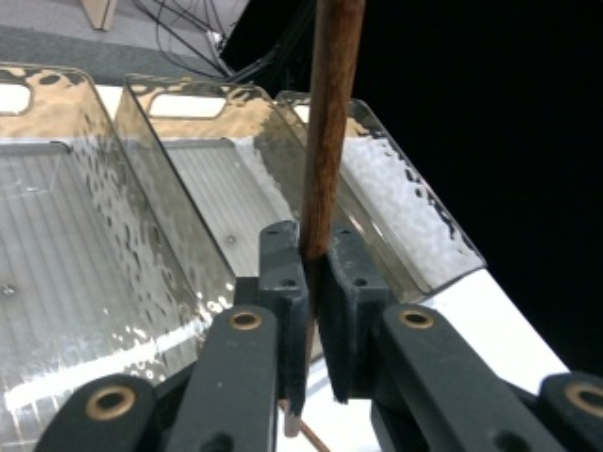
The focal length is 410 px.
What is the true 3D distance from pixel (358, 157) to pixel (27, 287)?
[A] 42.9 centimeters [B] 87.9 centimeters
A
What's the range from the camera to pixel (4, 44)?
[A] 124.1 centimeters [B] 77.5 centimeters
A
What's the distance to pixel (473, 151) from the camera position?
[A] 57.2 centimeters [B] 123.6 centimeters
B
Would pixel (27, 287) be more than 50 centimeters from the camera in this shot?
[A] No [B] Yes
A
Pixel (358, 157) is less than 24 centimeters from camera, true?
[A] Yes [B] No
B
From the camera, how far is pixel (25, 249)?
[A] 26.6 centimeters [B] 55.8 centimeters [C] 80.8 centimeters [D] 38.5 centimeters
A
